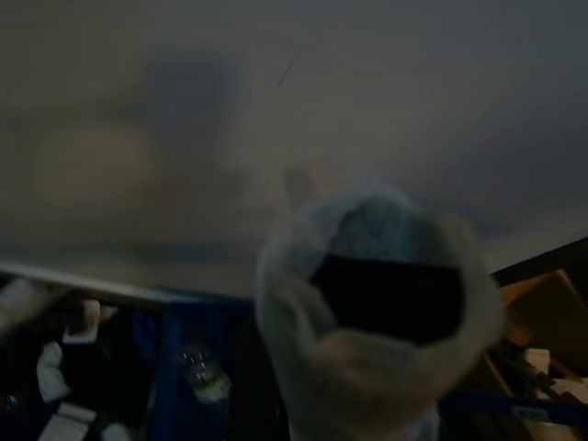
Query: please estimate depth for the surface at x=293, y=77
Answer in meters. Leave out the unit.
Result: 0.189
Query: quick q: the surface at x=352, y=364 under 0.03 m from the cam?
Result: No.
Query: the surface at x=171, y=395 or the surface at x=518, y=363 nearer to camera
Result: surface at x=171, y=395
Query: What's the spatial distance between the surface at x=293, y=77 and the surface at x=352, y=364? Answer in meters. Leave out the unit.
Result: 0.156
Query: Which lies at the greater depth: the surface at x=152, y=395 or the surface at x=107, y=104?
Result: surface at x=152, y=395
